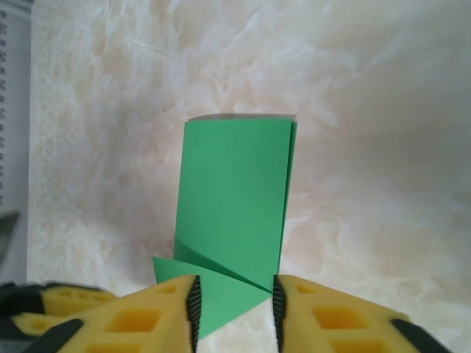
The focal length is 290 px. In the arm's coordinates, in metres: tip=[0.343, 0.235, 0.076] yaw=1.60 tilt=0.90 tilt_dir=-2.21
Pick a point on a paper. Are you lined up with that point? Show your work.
Paper: at (236, 159)
Spot straight below the gripper: (332, 257)
Offset right in the picture ~ -0.061 m
Offset up in the picture ~ 0.053 m
Picture right, in the arm's axes = (cos(yaw), sin(yaw)) = (cos(1.60), sin(1.60)) = (-0.029, 1.000)
Picture up, in the arm's axes = (-sin(yaw), cos(yaw)) = (-1.000, -0.029)
Move = offset right * picture right + offset up * picture up = -0.061 * (-0.029, 1.000) + 0.053 * (-1.000, -0.029) = (-0.051, -0.063) m
Target = tip + move = (0.343, 0.235) + (-0.051, -0.063) = (0.292, 0.172) m
Length of the move = sqrt((-0.051)**2 + (-0.063)**2) = 0.081 m
Lined up (within 0.02 m)? 0.081 >= 0.02, so no
